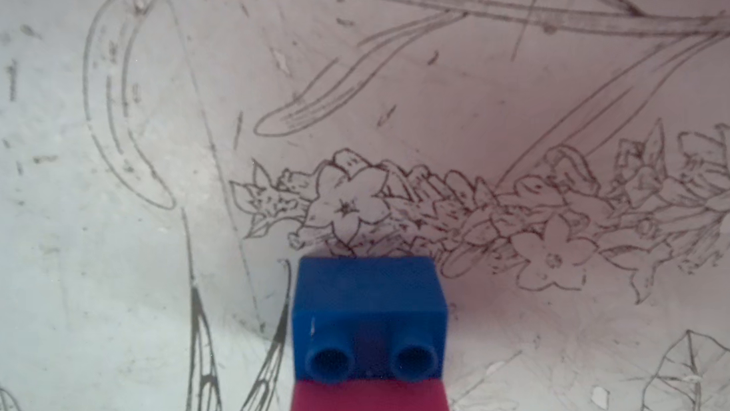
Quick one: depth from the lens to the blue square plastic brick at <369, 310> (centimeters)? about 8.8cm
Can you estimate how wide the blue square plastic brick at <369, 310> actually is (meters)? about 0.030m
